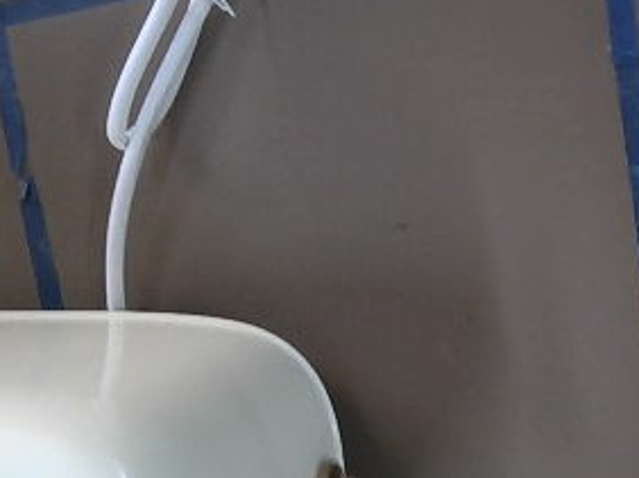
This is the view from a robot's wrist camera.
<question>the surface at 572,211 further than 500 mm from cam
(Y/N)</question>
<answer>N</answer>
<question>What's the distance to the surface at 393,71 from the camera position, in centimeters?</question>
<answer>I'd say 40 cm.</answer>
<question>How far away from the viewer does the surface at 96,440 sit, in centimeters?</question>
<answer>Somewhere near 28 cm.</answer>
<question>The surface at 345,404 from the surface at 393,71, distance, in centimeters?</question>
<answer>Straight line: 13 cm.</answer>
